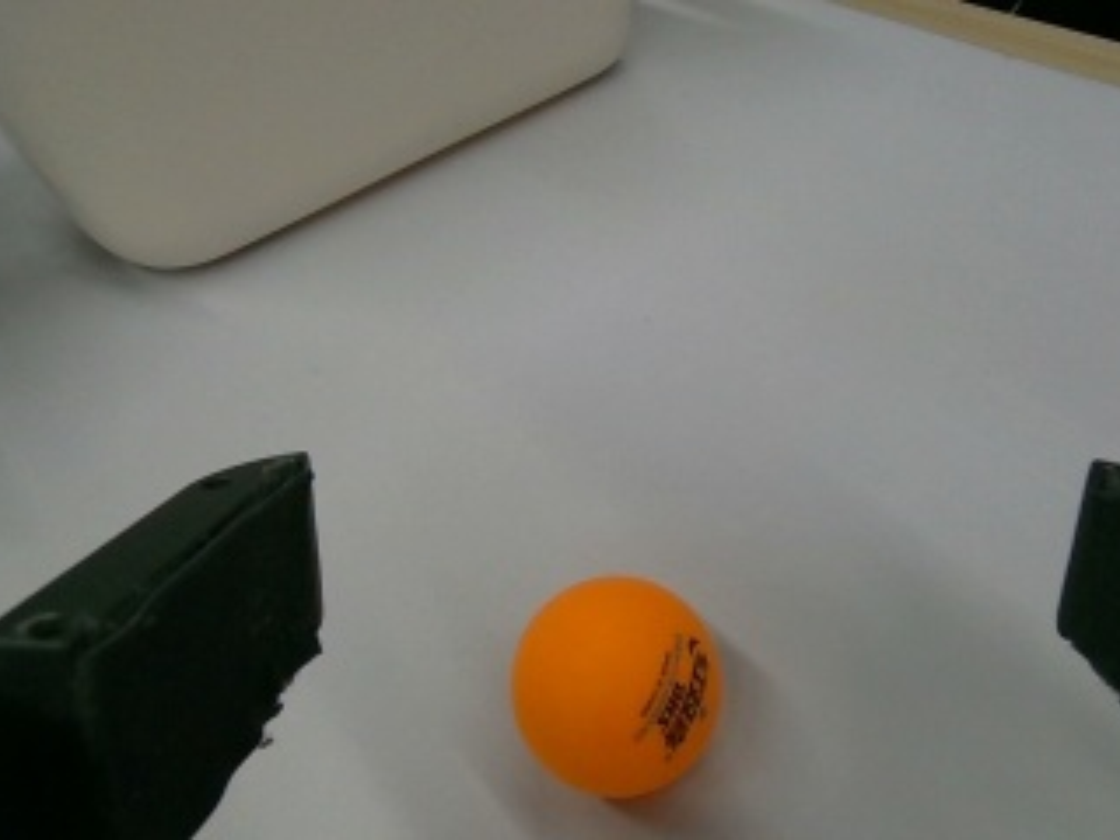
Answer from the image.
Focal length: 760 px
the orange ball_width	3.7 cm
